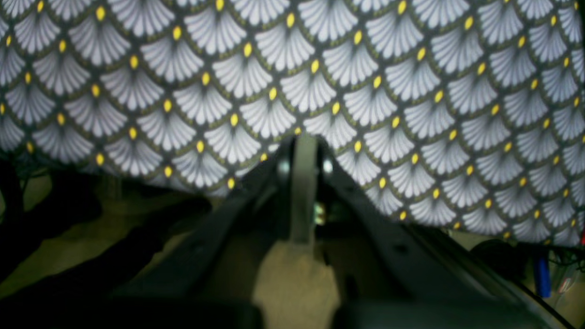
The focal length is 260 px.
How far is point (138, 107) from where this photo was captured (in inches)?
5.94

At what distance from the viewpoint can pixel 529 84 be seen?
0.500 feet

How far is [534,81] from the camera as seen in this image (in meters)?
0.152

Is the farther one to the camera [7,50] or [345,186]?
[7,50]

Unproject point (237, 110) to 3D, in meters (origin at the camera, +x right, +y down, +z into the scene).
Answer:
(-0.033, -0.032, 0.153)

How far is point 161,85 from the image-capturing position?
0.487 ft

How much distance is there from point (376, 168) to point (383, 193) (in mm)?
18

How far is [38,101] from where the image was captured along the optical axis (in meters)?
0.148

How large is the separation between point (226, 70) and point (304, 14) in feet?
0.175

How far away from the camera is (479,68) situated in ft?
0.490

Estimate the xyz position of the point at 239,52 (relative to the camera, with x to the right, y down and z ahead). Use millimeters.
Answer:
(-30, -63, 145)

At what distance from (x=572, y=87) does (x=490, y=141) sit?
2.35 inches

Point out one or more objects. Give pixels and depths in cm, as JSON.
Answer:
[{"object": "whole table", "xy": [274, 66], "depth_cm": 14.7}]

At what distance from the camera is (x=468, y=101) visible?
0.154 metres

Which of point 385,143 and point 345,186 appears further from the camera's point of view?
point 385,143

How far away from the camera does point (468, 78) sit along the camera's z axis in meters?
0.150

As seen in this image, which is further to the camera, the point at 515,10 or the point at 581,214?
the point at 581,214

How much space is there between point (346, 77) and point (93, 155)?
0.159 m
